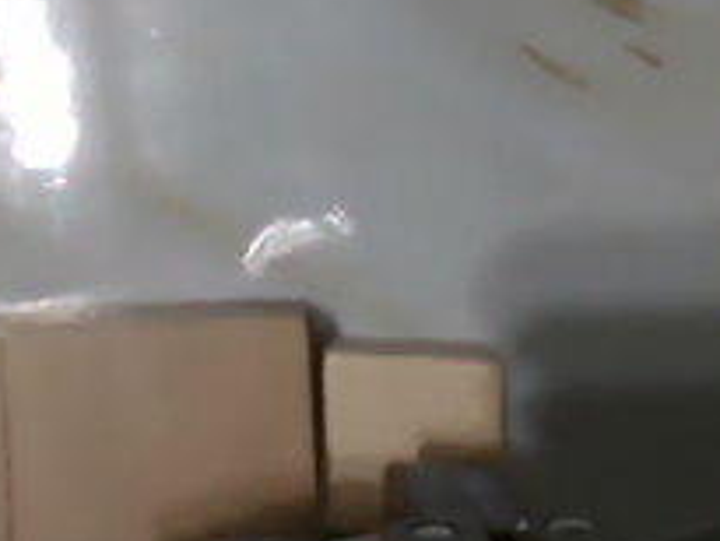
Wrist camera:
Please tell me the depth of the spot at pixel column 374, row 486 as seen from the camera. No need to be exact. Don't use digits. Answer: twenty-seven centimetres
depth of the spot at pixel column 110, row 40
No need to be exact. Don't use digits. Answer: twenty-nine centimetres
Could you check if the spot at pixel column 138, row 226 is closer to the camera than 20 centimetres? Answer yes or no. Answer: no
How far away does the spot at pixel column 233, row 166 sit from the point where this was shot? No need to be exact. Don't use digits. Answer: thirty centimetres
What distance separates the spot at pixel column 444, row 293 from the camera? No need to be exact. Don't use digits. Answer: thirty centimetres
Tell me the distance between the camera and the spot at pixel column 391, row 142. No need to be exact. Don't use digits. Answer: thirty centimetres
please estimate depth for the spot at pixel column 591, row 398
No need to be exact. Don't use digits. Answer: thirty centimetres
